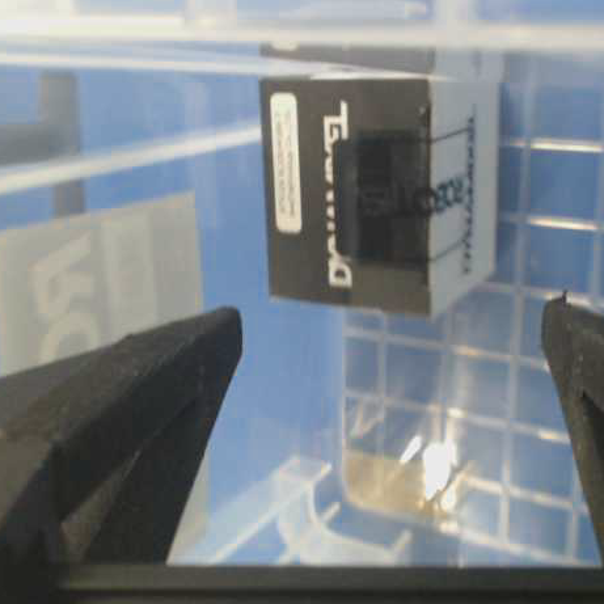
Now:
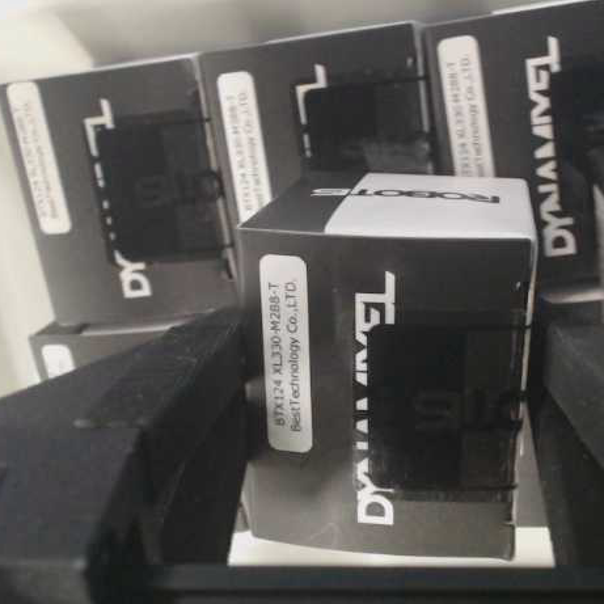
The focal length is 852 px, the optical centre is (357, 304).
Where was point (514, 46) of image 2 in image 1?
out of view
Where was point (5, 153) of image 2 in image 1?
out of view
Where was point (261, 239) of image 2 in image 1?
moved
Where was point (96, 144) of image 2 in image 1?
out of view
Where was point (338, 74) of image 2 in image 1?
out of view
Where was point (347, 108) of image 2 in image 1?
out of view
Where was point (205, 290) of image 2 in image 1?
out of view
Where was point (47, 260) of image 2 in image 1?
out of view
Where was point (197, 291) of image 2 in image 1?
out of view
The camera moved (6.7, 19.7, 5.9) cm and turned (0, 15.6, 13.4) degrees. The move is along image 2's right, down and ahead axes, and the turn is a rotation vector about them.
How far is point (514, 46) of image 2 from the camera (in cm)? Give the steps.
Same point in image 1: out of view, so can't triangulate
Estimated depth ≈ 17.2 cm
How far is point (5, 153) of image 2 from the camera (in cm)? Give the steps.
Same point in image 1: out of view, so can't triangulate
Estimated depth ≈ 24.6 cm
